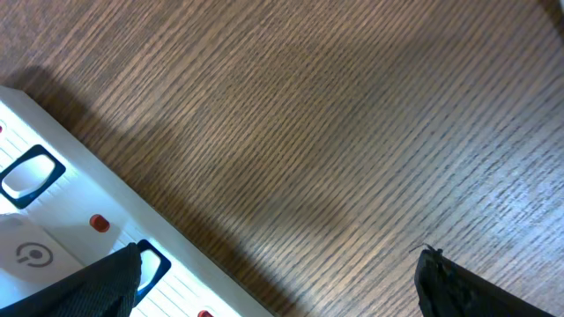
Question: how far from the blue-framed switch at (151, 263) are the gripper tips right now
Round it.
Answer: approximately 5 centimeters

